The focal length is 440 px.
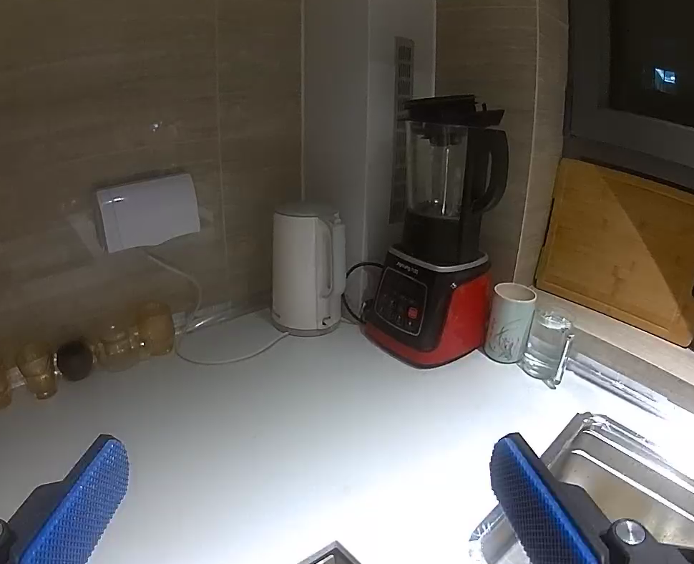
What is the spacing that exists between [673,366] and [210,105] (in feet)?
3.347

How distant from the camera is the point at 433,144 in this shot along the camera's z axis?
2.494ft

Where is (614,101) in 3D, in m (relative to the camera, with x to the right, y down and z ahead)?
(0.559, -0.380, 0.738)

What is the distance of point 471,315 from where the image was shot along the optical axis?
0.817 m

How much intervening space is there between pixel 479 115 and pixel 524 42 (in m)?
0.212

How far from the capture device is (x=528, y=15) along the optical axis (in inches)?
26.91

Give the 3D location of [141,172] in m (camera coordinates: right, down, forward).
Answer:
(-0.376, -0.210, 0.738)

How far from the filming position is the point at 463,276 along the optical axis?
2.547 feet

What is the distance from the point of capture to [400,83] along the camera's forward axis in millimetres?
829

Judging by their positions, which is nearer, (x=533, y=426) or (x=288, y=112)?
(x=533, y=426)

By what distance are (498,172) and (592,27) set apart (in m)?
0.460

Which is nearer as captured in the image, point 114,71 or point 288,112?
point 114,71

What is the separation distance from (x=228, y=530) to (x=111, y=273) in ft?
1.748

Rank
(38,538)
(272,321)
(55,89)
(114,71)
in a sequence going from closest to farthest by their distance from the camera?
(38,538)
(55,89)
(114,71)
(272,321)

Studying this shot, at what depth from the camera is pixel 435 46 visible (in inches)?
33.83

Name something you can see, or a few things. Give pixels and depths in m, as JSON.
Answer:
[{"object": "mug", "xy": [510, 323], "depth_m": 0.791}, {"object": "steel sink", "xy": [667, 487], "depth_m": 0.553}, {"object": "cutting board", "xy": [630, 251], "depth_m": 0.782}]

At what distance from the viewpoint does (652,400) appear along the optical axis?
0.665m

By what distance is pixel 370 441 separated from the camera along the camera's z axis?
0.622m
